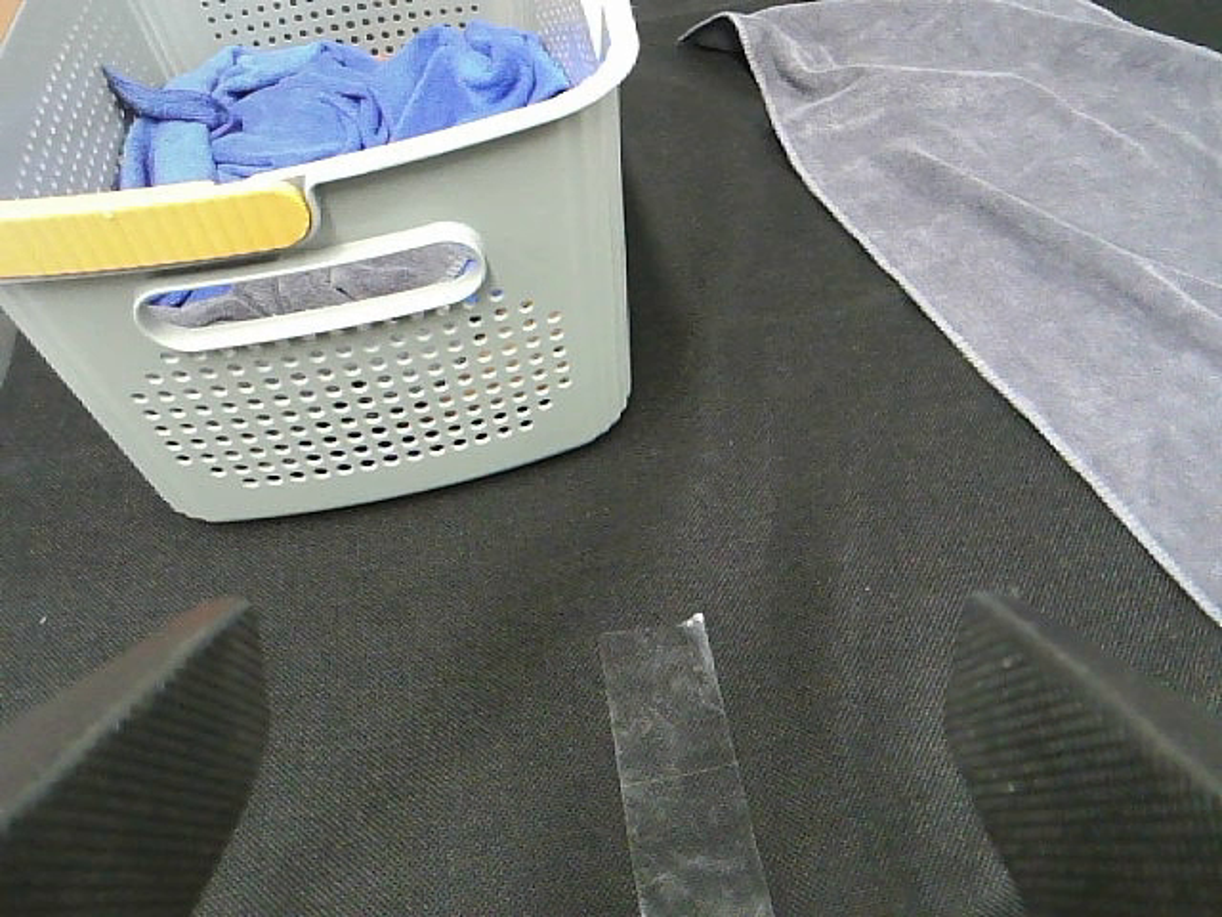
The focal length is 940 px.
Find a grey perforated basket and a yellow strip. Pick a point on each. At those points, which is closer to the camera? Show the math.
Grey perforated basket: at (392, 396), depth ≈ 38.7 cm
Yellow strip: at (193, 220), depth ≈ 29.3 cm
Compare the depths: 29.3 < 38.7
Answer: yellow strip
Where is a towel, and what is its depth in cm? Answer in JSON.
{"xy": [1016, 151], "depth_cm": 57.9}
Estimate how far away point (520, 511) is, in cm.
43.6
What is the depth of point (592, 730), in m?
0.367
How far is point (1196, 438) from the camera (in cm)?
43.2
